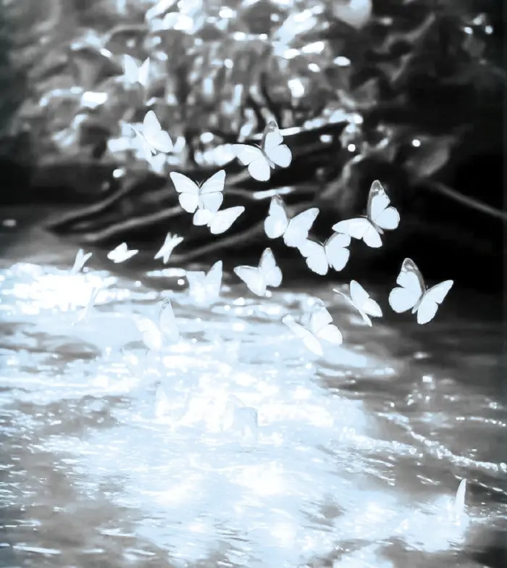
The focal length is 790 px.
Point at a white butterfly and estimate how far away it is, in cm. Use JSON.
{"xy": [417, 293], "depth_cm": 75.7}
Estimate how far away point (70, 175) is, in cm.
77.9
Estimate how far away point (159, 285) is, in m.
0.77
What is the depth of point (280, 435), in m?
0.73
